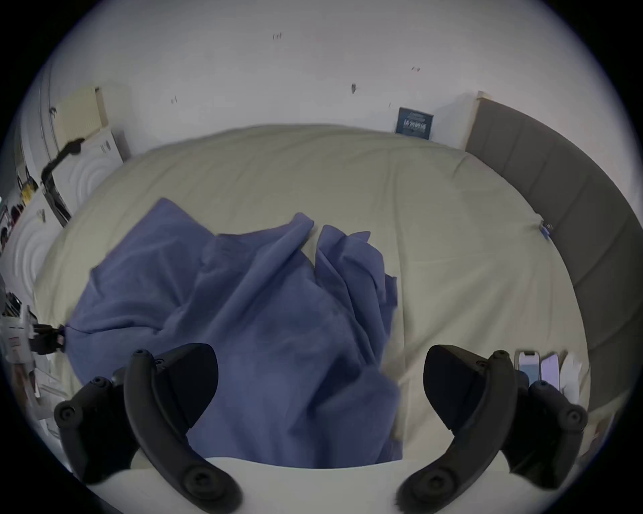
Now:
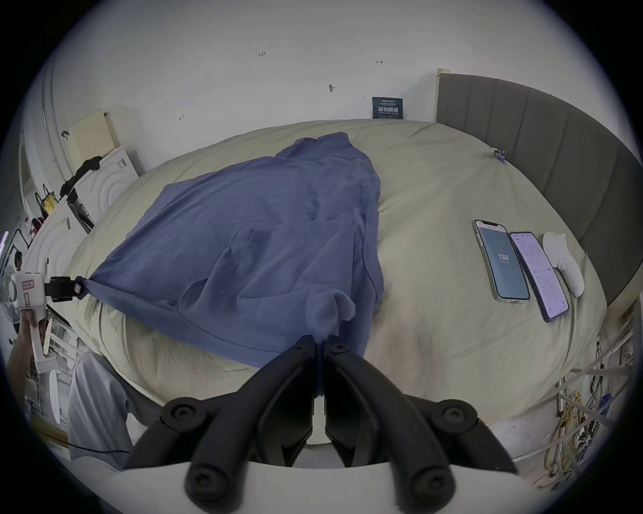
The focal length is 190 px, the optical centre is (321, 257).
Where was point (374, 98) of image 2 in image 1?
[401, 109]
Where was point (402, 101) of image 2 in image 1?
[432, 119]
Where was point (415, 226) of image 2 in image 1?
hidden
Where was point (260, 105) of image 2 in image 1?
[266, 96]
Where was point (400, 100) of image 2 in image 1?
[430, 117]
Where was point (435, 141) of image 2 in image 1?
[481, 193]
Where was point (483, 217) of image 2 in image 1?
[526, 343]
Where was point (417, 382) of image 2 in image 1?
out of view
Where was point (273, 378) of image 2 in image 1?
on the gripper
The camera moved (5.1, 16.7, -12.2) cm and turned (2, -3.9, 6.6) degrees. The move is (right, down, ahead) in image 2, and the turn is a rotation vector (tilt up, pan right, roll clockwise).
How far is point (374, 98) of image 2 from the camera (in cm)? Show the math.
Same point in image 1: (401, 109)
Lens distortion: too large to triangulate
Depth by eye ≈ 79.0 cm
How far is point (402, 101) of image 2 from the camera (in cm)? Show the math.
Same point in image 1: (432, 119)
Lens distortion: too large to triangulate
Depth by eye ≈ 77.5 cm
